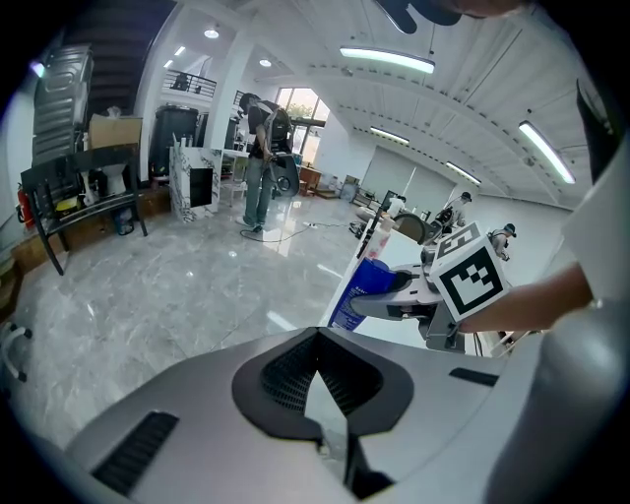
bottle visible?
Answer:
yes
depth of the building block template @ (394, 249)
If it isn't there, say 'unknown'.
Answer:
unknown
